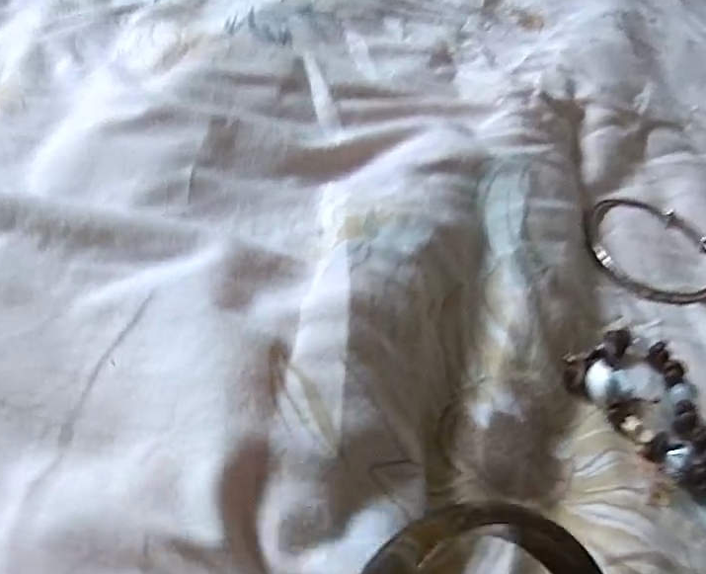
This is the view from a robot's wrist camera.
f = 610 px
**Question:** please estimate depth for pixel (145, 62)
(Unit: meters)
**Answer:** around 0.306m

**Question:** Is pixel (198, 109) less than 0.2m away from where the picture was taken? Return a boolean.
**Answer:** false

